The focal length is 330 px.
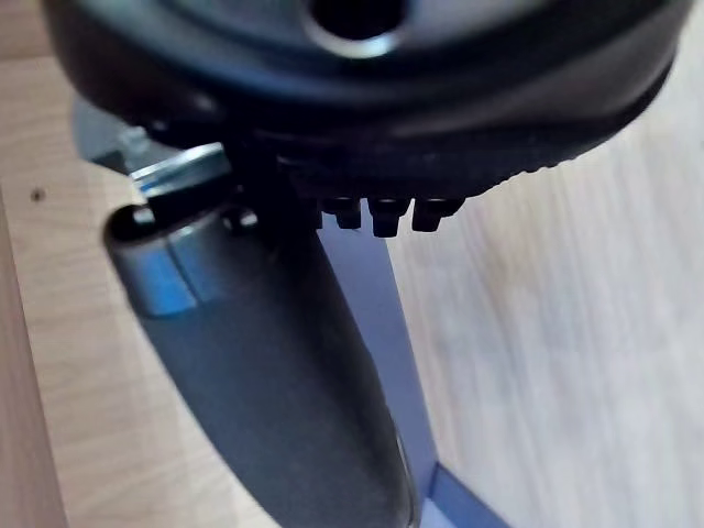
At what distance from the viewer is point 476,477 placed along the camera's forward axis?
36.6 cm

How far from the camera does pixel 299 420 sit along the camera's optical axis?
0.063 meters

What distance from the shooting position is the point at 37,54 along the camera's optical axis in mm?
339

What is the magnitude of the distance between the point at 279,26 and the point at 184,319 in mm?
43

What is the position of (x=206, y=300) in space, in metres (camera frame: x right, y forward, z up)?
(-0.024, 0.052, -0.005)

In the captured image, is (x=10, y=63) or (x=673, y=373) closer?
(x=673, y=373)

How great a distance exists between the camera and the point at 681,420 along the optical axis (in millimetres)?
149

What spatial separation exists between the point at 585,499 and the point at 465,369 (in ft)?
0.449

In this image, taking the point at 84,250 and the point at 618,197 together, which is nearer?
the point at 618,197

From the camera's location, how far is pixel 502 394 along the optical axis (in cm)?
29.0

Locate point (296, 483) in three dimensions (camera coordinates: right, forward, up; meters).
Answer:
(-0.013, 0.070, -0.045)

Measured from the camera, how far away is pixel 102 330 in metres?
0.343

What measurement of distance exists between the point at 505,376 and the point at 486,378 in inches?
1.22

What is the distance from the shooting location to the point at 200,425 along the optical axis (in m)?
0.065

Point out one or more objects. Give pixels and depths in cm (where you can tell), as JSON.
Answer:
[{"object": "narrow blue-grey strip", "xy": [378, 297]}, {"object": "metal hinge", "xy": [176, 167], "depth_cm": 4.9}]

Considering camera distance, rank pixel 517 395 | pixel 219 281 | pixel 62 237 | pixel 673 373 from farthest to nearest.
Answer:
1. pixel 62 237
2. pixel 517 395
3. pixel 673 373
4. pixel 219 281

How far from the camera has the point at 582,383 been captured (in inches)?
7.93

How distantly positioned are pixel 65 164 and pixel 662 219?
1.603 ft
